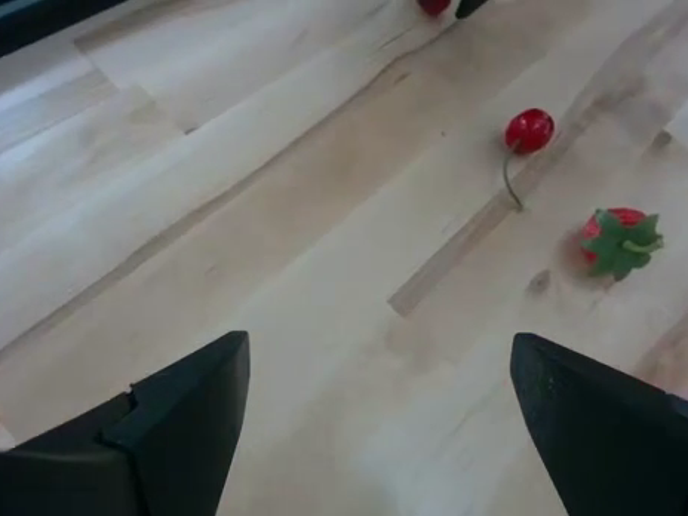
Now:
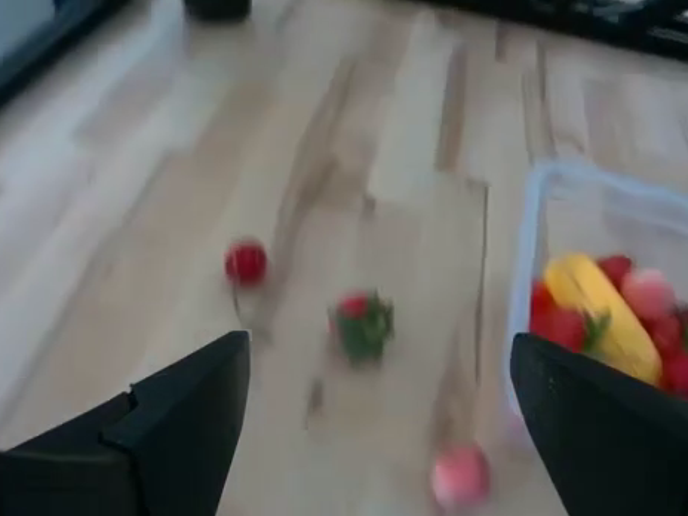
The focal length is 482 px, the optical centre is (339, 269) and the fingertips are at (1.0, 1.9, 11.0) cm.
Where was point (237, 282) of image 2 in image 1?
[514, 147]
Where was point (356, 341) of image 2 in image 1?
[607, 253]
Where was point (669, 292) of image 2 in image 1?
out of view
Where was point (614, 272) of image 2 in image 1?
out of view
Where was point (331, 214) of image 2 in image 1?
[620, 130]
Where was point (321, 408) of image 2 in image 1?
[541, 295]
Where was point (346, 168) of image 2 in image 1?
[653, 95]
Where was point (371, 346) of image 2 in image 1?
[617, 265]
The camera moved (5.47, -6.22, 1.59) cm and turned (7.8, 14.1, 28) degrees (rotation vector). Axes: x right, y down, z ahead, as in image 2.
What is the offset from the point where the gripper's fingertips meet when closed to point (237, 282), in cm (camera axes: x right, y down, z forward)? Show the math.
Same point in image 1: (514, 147)
Lens distortion: small
Corrected for the turn = (514, 147) rotated by (-7.8, -14.1, -28) degrees = (334, 181)
Shift in y = 181 - 282 = -101 px
Pixels from centre = 181 - 269 = -88 px
Depth = (focal length * move down - pixels from centre * move ahead) / shift = (482 * (-6.22) - (-88) * 1.59) / (-101) = (-2998.04 - (-139.92)) / (-101) = -2858.12 / (-101) = 28.3 cm
Right of the camera = (x - centre x) * depth / focal length = (237 - 339) * 28.3 / 482 = -6.0 cm
Down from the camera = (y - centre y) * depth / focal length = (282 - 269) * 28.3 / 482 = 0.8 cm
From the fingertips = (right, down, depth) - fingertips = (-6.0, 0.8, 28.3) - (1.0, 1.9, 11.0) = (-7.0, -1.1, 17.3) cm
Would the fingertips close on that exact spot? no
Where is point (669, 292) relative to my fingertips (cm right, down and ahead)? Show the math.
Same point in image 1: out of view, so can't triangulate
Depth by eye: about 25.9 cm
Right of the camera: about 18.0 cm
Down from the camera: about 1.3 cm
From the fingertips = (right, down, depth) - fingertips = (18.0, 1.3, 25.9) - (1.0, 1.9, 11.0) = (17.0, -0.6, 14.9) cm
Would the fingertips close on that exact spot? no
